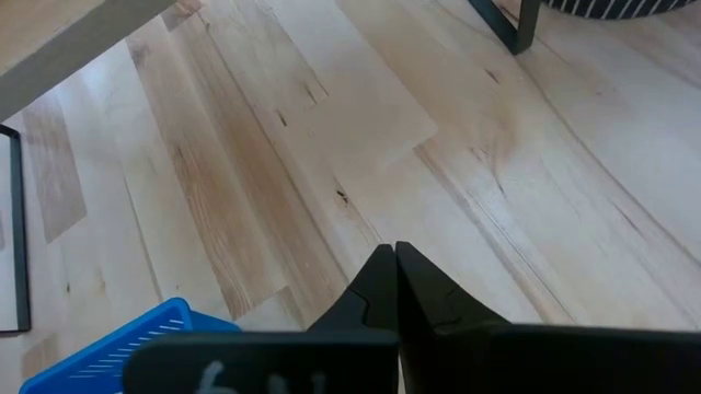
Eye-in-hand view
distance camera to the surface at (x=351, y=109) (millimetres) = 247
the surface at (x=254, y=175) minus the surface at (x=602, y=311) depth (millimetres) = 84
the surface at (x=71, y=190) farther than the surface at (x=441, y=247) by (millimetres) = 107
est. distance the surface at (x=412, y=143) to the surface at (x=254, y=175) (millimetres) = 115
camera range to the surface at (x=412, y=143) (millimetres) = 227
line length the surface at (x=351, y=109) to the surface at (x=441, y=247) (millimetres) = 113
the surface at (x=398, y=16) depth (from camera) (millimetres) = 257
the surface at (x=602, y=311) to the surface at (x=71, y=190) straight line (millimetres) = 402
